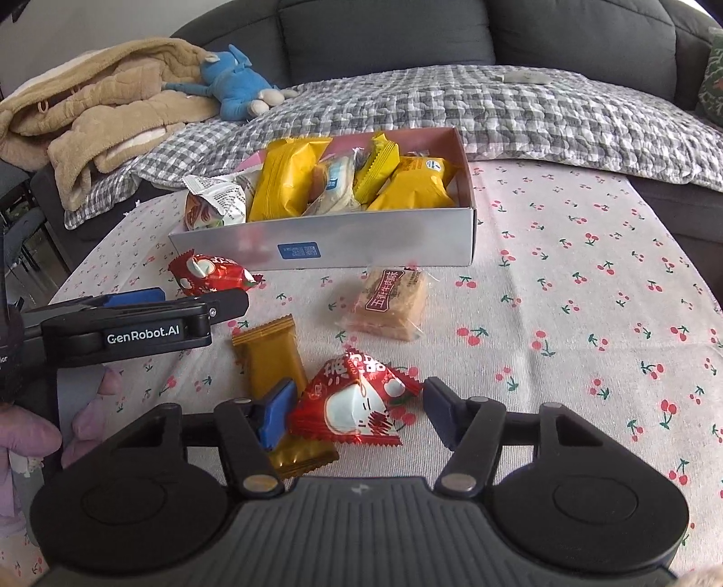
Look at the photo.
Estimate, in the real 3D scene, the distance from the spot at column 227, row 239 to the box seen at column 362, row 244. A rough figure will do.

11 centimetres

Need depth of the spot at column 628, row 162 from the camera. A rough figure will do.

28 centimetres

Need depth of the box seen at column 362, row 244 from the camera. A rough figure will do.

23 centimetres

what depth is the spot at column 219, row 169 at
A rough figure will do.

44 centimetres

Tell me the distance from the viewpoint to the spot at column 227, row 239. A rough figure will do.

25 centimetres

